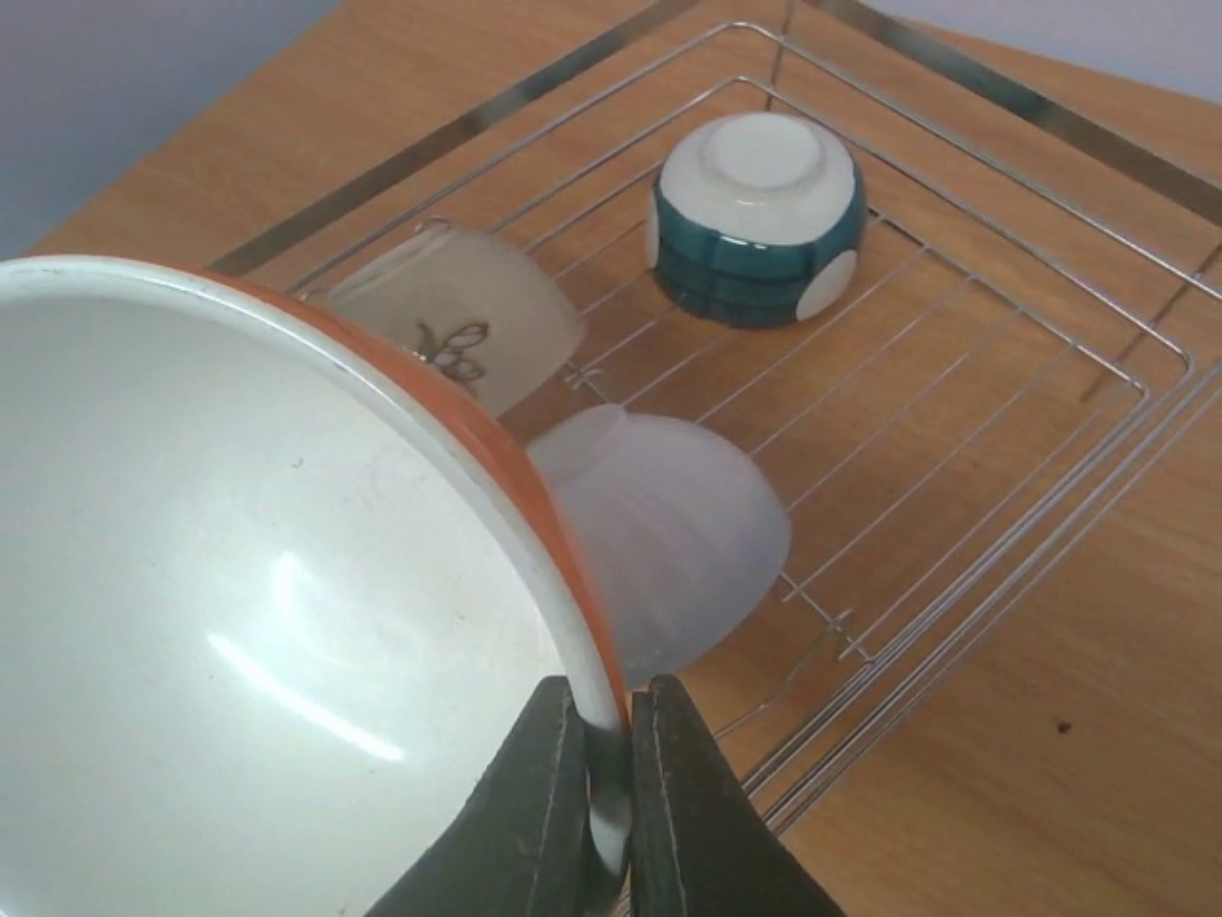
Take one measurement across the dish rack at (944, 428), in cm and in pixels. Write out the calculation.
Real size ≈ 33.2 cm
Edge pixels: (553, 64), (1049, 562)
Size in pixels = √((1049 - 553)² + (562 - 64)²) = 703 px
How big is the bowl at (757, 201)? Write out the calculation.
Real size ≈ 10.2 cm
Edge pixels: (739, 324), (774, 113)
Size in pixels = √((774 - 739)² + (324 - 113)²) = 214 px
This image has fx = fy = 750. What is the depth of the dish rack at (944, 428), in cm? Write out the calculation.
Depth = focal length × real size / size in pixels = 750 × 33.2 / 703 = 35.4 cm
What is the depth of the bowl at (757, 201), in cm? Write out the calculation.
Depth = focal length × real size / size in pixels = 750 × 10.2 / 214 = 35.7 cm
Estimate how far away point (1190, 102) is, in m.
0.462
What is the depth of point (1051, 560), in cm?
33.4
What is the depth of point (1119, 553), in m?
0.334
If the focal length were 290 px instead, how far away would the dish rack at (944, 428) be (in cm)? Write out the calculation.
Depth = focal length × real size / size in pixels = 290 × 33.2 / 703 = 13.7 cm
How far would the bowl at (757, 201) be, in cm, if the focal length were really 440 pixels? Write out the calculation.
Depth = focal length × real size / size in pixels = 440 × 10.2 / 214 = 21.0 cm
